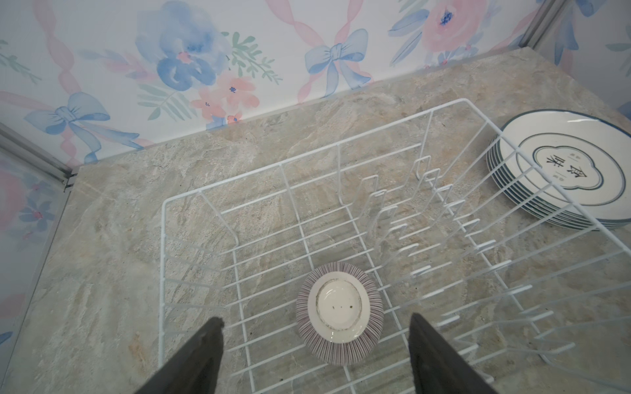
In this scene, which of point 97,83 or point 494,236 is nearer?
point 494,236

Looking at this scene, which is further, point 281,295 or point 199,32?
point 199,32

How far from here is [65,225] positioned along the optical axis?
43.3 centimetres

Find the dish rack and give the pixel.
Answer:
[281,163]

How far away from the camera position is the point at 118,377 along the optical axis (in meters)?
0.302

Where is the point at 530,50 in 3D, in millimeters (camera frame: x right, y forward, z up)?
(528, 531, 342)

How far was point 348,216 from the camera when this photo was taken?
378mm

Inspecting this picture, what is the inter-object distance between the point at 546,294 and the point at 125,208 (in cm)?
70.2

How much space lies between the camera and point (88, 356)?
319 mm

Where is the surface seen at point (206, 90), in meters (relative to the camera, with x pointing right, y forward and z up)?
(-0.224, 0.476, 0.225)

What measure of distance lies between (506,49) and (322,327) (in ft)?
2.535

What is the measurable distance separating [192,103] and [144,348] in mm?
437

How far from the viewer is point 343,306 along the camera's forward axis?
0.792 ft

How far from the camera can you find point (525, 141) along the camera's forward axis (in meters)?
0.374

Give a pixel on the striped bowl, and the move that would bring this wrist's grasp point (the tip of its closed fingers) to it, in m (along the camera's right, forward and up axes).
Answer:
[339,312], offset (0.032, 0.145, -0.061)

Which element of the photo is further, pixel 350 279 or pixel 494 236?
pixel 494 236

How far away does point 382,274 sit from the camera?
1.075 ft

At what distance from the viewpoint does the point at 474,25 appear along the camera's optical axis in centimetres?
51.4
